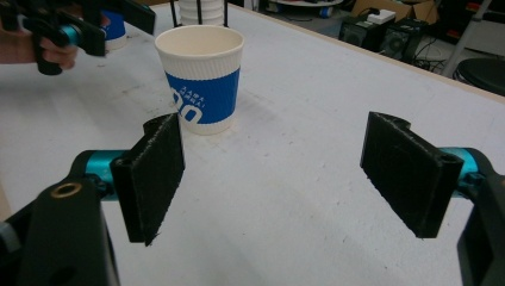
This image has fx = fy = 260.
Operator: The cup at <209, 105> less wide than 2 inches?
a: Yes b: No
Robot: b
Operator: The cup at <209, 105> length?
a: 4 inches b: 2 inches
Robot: a
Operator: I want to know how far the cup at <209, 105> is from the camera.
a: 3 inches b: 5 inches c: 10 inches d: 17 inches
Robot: c
